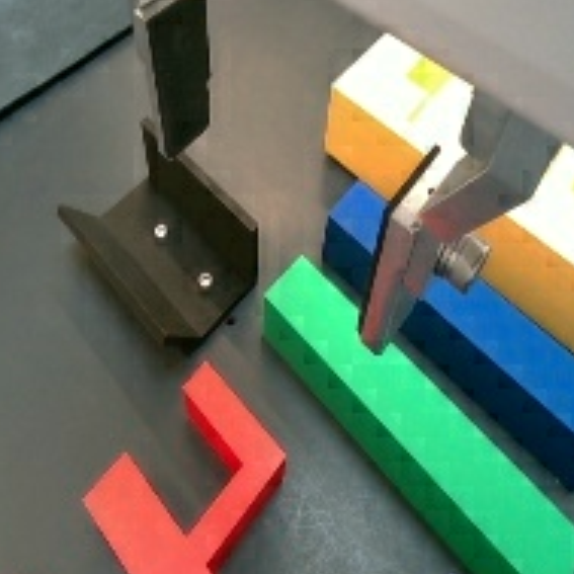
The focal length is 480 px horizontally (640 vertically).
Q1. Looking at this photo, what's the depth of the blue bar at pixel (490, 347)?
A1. The blue bar at pixel (490, 347) sits about 300 millimeters away.

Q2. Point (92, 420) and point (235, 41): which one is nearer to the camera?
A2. Point (92, 420).

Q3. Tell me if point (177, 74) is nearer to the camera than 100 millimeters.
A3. no

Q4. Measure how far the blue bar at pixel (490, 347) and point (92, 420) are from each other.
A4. Around 253 millimeters, point to point.

